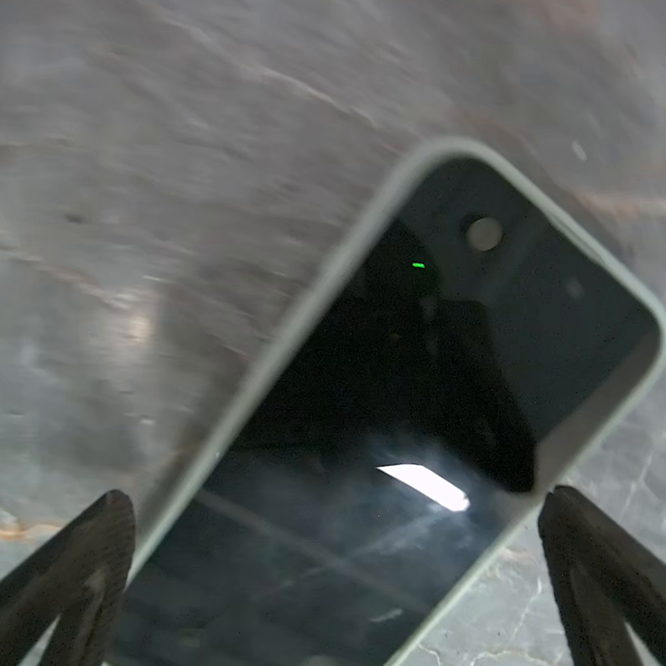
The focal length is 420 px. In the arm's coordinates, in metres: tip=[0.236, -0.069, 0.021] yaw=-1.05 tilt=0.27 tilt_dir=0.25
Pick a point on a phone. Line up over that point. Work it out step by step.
Phone: pixel (471, 342)
Spot straight below the gripper: (331, 478)
Gap right in the image ≈ 0.035 m
Gap up in the image ≈ 0.034 m
Image right, in the arm's axes = (cos(yaw), sin(yaw)) = (cos(-1.05), sin(-1.05)) = (0.498, -0.867)
Image up, in the arm's axes = (-sin(yaw), cos(yaw)) = (0.867, 0.498)
Move = gap right × image right + gap up × image up = 0.035 × (0.498, -0.867) + 0.034 × (0.867, 0.498) = (0.047, -0.013) m
New position = tip + move = (0.236, -0.069) + (0.047, -0.013) = (0.283, -0.082) m
Distance to move = √(0.047² + (-0.013)²) = 0.049 m
Already lined up (within 0.02 m)? 0.049 ≥ 0.02, so no
